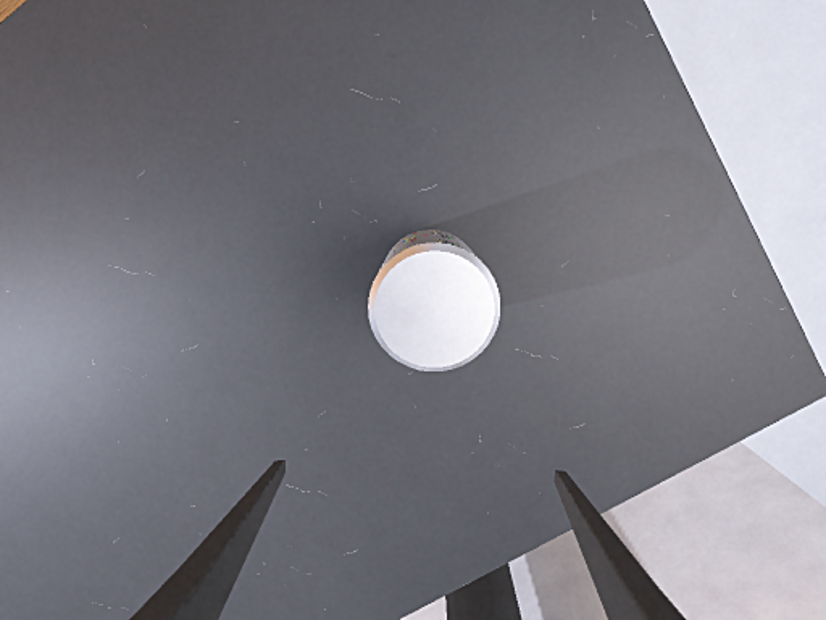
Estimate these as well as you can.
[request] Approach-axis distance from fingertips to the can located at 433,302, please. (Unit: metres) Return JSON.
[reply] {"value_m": 0.110}
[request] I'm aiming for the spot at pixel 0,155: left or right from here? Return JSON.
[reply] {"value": "left"}
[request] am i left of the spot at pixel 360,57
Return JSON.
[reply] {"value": false}
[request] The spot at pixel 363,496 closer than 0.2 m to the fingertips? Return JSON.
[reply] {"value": false}
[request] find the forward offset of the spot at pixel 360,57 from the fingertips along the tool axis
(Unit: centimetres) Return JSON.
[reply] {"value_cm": 21.6}
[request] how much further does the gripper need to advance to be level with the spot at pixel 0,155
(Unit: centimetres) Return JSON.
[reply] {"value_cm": 21.4}
